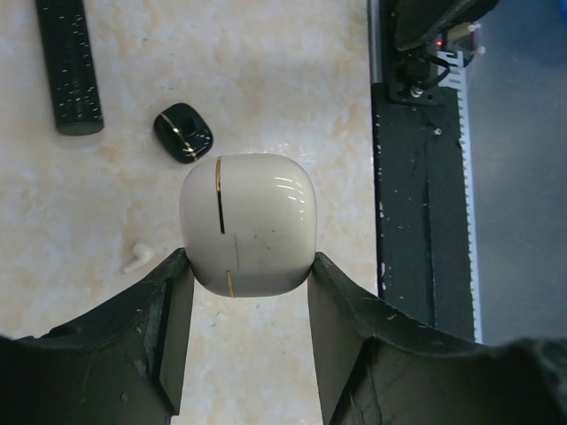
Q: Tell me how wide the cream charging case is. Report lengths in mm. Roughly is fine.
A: 43
